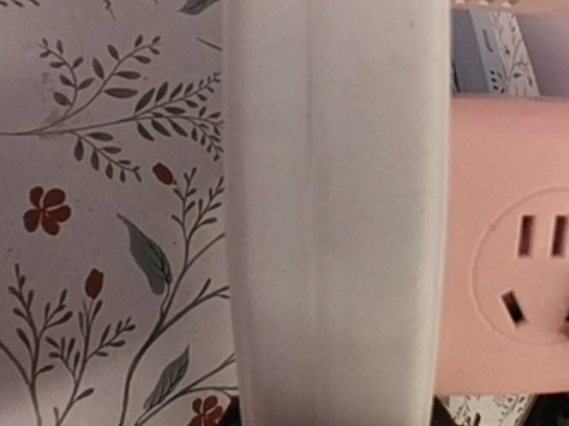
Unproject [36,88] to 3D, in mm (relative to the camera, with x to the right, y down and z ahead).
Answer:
(-87, -41, 149)

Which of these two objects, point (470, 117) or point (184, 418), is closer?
point (470, 117)

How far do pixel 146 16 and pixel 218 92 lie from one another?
0.045 metres

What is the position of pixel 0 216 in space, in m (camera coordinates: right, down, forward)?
(-0.092, 0.003, 0.138)

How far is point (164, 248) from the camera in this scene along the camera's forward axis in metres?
0.176

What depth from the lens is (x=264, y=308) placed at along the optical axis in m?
0.064

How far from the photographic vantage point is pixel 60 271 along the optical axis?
0.149 meters

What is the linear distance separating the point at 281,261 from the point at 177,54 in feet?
0.501

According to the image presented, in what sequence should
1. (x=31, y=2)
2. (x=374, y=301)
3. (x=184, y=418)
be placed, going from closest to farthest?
(x=374, y=301)
(x=31, y=2)
(x=184, y=418)

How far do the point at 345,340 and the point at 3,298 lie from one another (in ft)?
0.398

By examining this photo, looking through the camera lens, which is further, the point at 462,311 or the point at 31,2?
the point at 31,2

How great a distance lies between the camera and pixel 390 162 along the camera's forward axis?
58 mm

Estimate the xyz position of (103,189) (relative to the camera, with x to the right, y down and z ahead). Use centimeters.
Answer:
(-6.4, -0.7, 16.3)

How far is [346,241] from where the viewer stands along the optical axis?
0.060 m

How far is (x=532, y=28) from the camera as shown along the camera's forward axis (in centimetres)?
53.2

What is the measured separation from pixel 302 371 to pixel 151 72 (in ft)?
0.489

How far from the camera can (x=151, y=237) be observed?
0.569ft

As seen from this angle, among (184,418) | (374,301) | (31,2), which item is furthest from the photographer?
(184,418)

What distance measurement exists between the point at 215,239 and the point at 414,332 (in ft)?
0.451

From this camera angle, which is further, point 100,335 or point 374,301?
point 100,335

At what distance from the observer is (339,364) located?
2.54 inches

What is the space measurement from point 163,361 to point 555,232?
14.2cm

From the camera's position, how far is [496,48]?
42.9 centimetres
